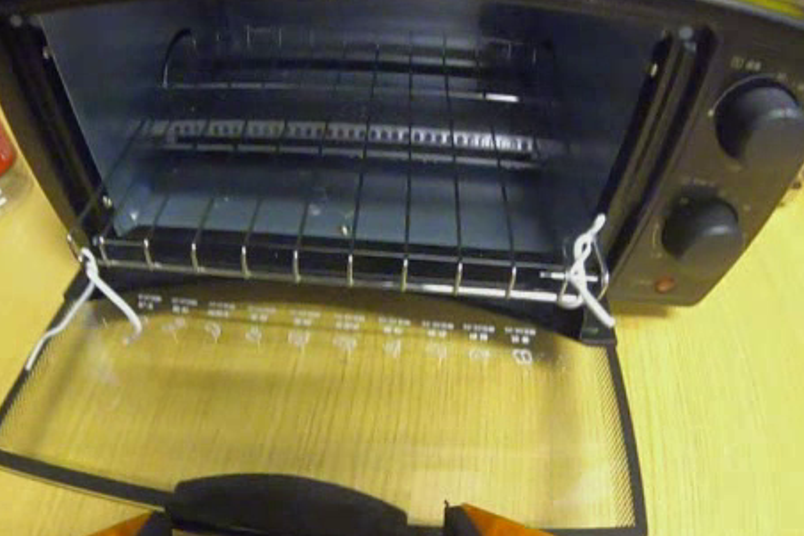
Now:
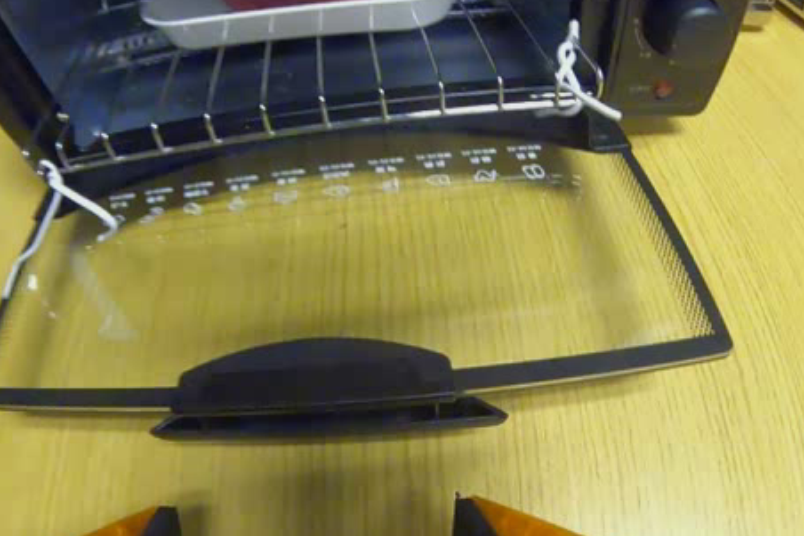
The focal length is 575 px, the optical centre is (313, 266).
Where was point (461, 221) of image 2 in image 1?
[447, 387]
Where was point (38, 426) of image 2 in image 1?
[36, 481]
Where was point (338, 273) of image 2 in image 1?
[328, 411]
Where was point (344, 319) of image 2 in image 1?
[322, 454]
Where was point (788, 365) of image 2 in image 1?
out of view
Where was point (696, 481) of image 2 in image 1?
out of view
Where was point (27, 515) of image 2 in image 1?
out of view
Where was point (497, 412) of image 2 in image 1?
out of view
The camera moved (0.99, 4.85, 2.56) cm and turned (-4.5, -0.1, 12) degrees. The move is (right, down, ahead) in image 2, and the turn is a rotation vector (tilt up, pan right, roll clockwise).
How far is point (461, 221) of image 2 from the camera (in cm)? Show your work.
Match in image 1: (447, 387)
Lens distortion: too large to triangulate
Depth: about 23.3 cm
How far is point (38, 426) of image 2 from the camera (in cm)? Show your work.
Match in image 1: (36, 481)
Lens distortion: too large to triangulate
Depth: about 21.4 cm
